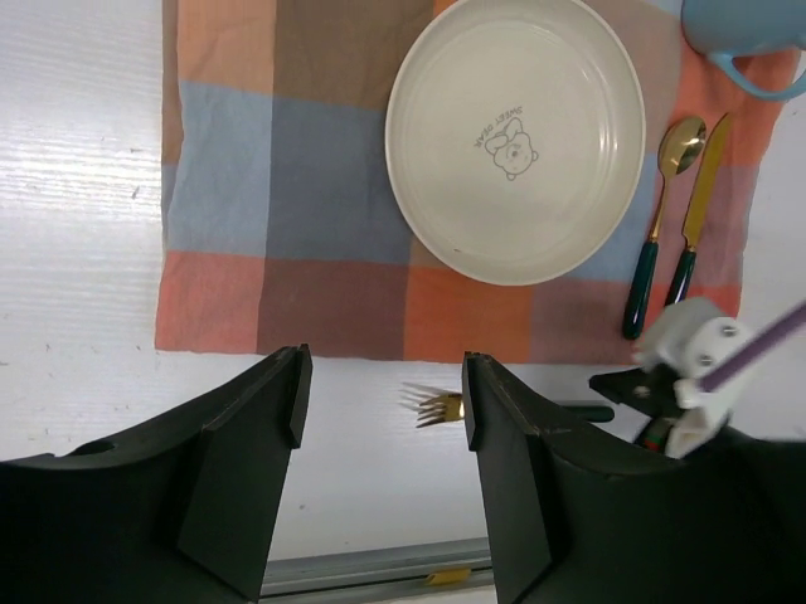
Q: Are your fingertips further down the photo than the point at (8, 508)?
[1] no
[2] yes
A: 1
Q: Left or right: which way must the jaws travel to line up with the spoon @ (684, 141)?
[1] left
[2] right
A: 2
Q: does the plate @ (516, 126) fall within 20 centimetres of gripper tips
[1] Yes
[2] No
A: 2
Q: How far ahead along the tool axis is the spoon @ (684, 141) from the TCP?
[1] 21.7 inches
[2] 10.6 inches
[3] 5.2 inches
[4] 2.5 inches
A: 2
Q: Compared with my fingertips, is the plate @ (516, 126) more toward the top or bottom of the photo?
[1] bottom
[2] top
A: 2
